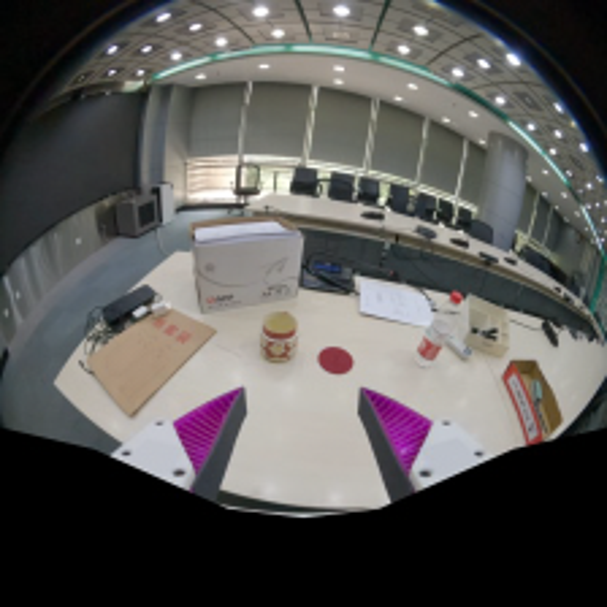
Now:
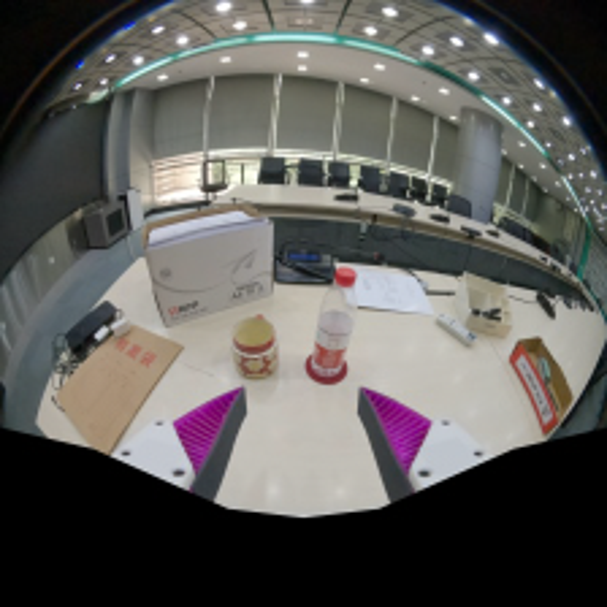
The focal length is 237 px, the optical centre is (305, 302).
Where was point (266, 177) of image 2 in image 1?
[298, 187]
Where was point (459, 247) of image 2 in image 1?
[476, 273]
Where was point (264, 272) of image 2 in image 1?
[292, 277]
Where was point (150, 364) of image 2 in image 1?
[185, 341]
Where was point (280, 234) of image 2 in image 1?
[308, 245]
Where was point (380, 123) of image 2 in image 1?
[412, 142]
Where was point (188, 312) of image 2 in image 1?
[223, 303]
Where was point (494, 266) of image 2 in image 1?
[509, 294]
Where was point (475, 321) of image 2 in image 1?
[473, 338]
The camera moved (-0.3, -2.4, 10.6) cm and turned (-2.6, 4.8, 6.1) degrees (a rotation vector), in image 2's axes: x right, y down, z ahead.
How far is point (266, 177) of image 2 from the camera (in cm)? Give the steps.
Match in image 1: (298, 187)
Lens distortion: too large to triangulate
Estimated depth ≈ 422.5 cm
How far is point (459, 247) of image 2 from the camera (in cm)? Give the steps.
Match in image 1: (476, 273)
Lens distortion: too large to triangulate
Estimated depth ≈ 203.0 cm
